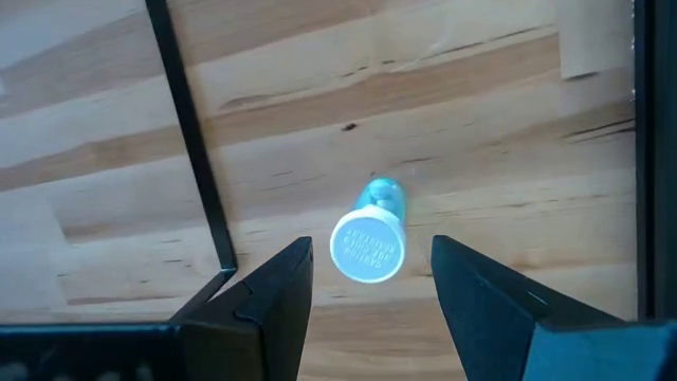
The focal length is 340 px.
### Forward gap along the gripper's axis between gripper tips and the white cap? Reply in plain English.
Only counting the approach direction, the white cap is forward of the fingertip plane by 0.8 cm.

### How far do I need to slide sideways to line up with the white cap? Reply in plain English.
The left/right displacement of the white cap relative to the tool tip is 0.3 cm to the left.

